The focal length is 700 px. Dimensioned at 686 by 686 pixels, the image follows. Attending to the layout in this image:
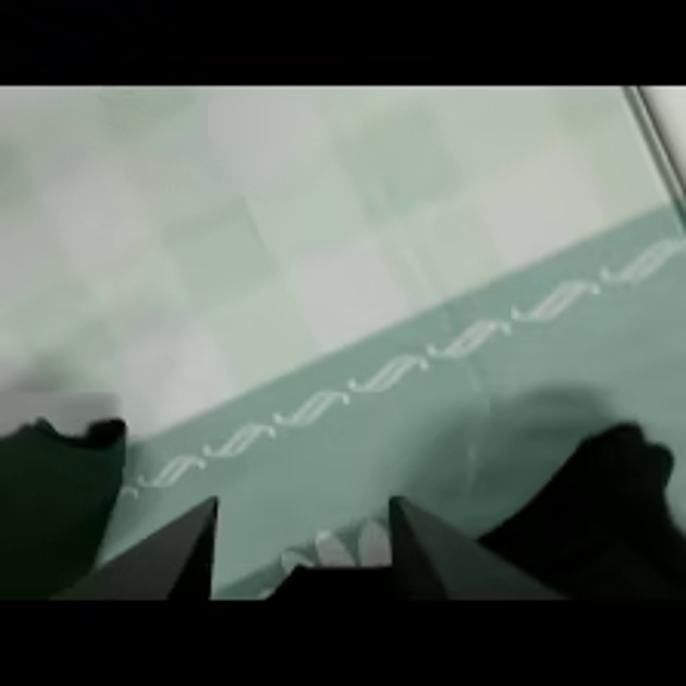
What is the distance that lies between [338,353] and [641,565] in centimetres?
14.5

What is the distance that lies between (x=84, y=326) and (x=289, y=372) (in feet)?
0.316

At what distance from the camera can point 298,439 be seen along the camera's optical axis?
1.009 ft

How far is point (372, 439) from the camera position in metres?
0.299

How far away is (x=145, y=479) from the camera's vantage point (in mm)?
326

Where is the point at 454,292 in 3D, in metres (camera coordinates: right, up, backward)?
(0.062, 0.035, -0.279)

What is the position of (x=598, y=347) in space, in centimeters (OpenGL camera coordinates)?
(11.6, 1.3, -27.1)

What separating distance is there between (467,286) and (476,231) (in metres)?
0.021

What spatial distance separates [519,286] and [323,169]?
0.295ft

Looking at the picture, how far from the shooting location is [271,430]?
30.9 centimetres

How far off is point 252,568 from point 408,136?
20.0cm

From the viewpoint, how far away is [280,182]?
285mm

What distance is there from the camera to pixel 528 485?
0.284 m

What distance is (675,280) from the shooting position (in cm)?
26.2

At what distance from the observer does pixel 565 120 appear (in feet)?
0.850

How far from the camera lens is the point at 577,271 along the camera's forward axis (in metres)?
0.268

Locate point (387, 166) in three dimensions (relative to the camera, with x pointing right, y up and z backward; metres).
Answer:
(0.035, 0.084, -0.275)

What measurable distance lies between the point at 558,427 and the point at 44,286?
0.229m
